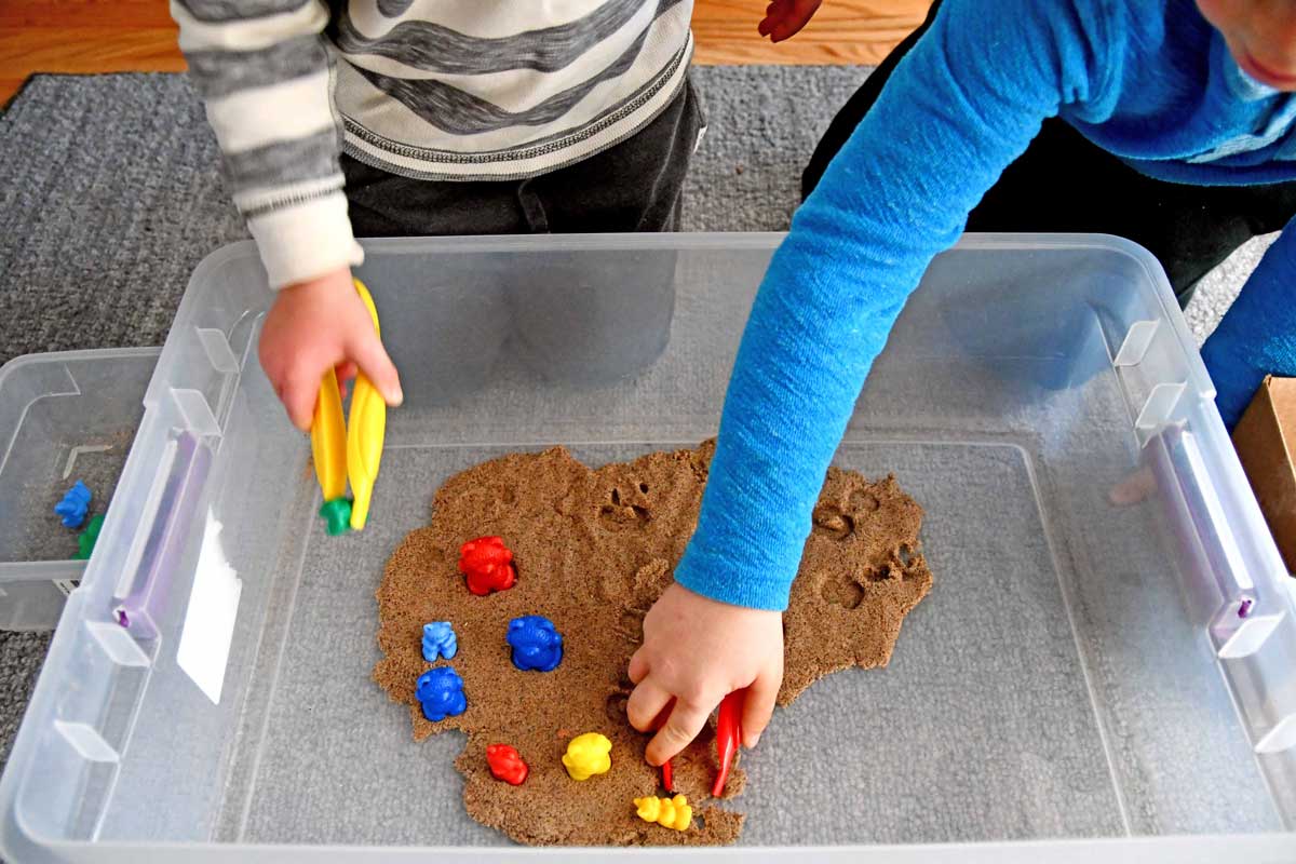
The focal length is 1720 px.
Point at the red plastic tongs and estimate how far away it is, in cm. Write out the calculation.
Position in the image: (721, 742)
Edge pixels: (673, 792), (744, 693)
Span in pixels = sqrt((744 - 673)^2 + (792 - 693)^2) = 122 px
Physical span ≈ 6.4 cm
Distance from the camera = focal length * physical span / span in pixels = 1720 * 6.4 / 122 = 90.2 cm
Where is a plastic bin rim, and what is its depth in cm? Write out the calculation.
Position in the image: (728, 239)
Edge pixels: (207, 254), (1164, 278)
Span in pixels = sqrt((1164 - 207)^2 + (278 - 254)^2) = 957 px
Physical span ≈ 56.8 cm
Distance from the camera = focal length * physical span / span in pixels = 1720 * 56.8 / 957 = 102.1 cm
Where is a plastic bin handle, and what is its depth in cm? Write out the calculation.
Position in the image: (1216, 547)
Edge pixels: (1166, 428), (1250, 653)
Span in pixels = sqrt((1250 - 1166)^2 + (653 - 428)^2) = 240 px
Physical span ≈ 13.1 cm
Distance from the camera = focal length * physical span / span in pixels = 1720 * 13.1 / 240 = 93.9 cm
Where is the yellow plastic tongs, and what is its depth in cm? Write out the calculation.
Position in the image: (348, 443)
Edge pixels: (339, 531), (361, 283)
Span in pixels = sqrt((361 - 339)^2 + (531 - 283)^2) = 249 px
Physical span ≈ 12.6 cm
Distance from the camera = focal length * physical span / span in pixels = 1720 * 12.6 / 249 = 87.0 cm
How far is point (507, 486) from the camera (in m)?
1.046
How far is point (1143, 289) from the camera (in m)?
1.020
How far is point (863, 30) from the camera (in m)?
1.372
